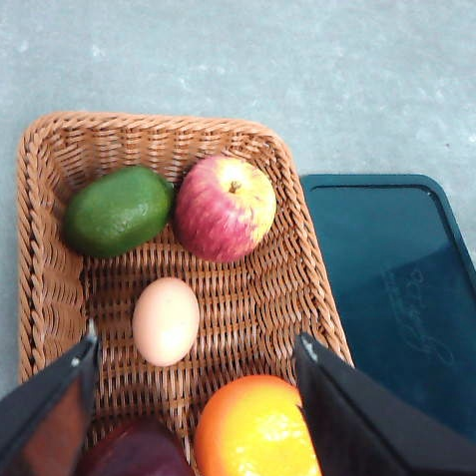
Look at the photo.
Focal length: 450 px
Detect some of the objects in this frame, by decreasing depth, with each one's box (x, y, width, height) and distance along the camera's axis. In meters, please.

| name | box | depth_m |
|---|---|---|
| brown wicker basket | [18, 112, 332, 343] | 0.345 |
| red apple | [175, 156, 101, 106] | 0.296 |
| green avocado | [64, 166, 110, 91] | 0.294 |
| brown egg | [133, 277, 67, 89] | 0.286 |

